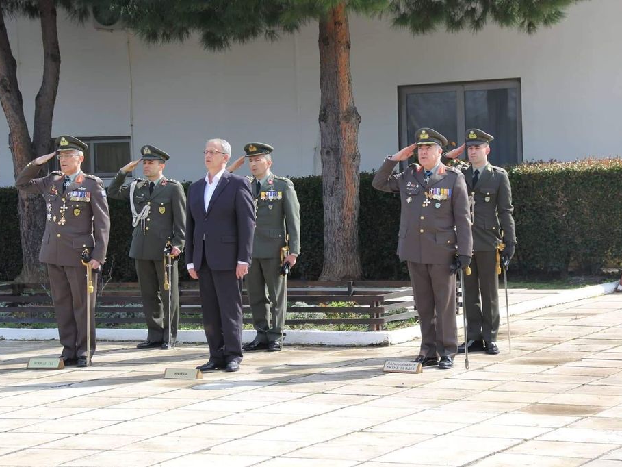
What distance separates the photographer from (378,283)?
1831cm

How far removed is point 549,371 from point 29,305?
29.4 feet

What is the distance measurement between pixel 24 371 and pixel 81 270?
104 centimetres

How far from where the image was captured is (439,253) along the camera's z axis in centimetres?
1262

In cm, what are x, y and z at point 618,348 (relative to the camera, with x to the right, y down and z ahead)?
(279, 104, 1384)

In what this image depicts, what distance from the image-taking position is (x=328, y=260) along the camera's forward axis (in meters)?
22.3

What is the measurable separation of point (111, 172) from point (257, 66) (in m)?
3.55

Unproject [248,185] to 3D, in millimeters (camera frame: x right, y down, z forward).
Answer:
(-537, -412, 13043)

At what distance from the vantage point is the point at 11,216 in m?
26.3

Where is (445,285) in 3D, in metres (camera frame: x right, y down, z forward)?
(1.12, 0.44, 12.70)

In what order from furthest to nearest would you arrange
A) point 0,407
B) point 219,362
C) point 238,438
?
point 219,362 > point 0,407 > point 238,438

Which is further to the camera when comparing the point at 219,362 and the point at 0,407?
the point at 219,362

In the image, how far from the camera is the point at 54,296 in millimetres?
13951

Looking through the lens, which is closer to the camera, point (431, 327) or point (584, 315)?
point (431, 327)

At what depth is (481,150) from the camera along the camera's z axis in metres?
13.9

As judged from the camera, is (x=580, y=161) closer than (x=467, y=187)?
No

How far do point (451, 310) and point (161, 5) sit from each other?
29.1 feet

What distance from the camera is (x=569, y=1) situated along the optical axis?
2021 cm

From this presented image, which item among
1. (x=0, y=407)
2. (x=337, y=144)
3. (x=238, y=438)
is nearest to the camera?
(x=238, y=438)

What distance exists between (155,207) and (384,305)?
268 cm

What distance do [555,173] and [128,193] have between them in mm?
8093

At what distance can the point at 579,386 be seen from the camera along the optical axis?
37.1ft

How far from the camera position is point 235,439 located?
919 centimetres
